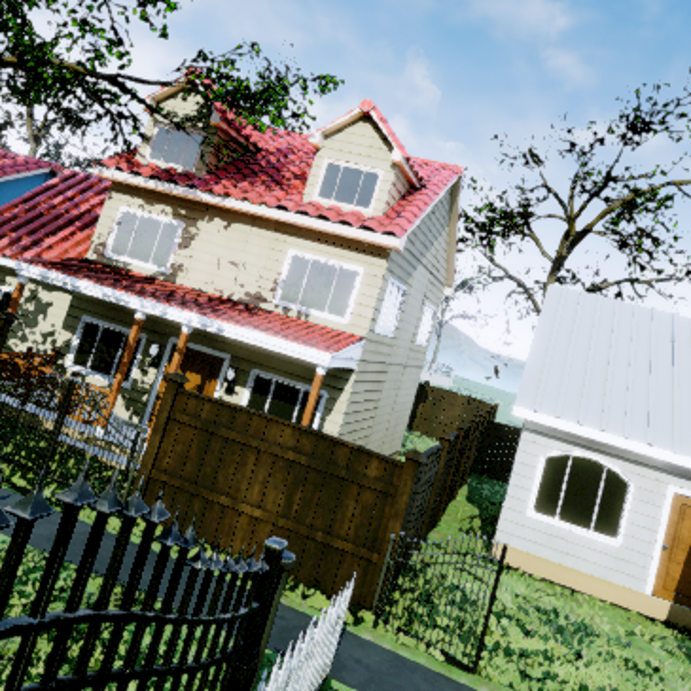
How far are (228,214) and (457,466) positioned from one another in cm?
909

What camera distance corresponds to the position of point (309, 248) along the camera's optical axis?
1480cm

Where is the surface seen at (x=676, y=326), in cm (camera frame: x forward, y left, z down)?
(1475, -851, -50)

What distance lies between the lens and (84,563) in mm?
2749

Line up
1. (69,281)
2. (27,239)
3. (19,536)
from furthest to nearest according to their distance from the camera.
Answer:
1. (27,239)
2. (69,281)
3. (19,536)

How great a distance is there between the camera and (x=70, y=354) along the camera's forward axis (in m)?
16.6

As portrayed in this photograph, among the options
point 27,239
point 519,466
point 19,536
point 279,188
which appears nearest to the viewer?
point 19,536

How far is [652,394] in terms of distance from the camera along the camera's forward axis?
1309 centimetres

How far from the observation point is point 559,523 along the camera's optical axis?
1311 cm

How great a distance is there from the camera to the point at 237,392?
15160 mm

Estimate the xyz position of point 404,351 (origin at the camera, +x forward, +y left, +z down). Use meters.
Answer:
(18.34, -1.83, 0.09)

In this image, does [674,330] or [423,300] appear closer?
[674,330]

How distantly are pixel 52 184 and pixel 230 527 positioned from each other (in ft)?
50.9

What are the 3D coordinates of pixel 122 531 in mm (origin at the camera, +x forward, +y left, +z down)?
(2939, 966, 792)

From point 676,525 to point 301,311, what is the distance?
30.8 ft

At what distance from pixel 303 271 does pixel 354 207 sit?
78.9 inches

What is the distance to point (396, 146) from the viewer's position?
13.9m

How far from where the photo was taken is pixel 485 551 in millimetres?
14066

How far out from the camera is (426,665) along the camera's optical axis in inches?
356

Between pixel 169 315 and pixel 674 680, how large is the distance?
37.8 feet

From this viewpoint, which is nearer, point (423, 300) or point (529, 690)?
point (529, 690)

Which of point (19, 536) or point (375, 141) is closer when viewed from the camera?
point (19, 536)

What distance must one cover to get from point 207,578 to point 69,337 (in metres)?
14.3
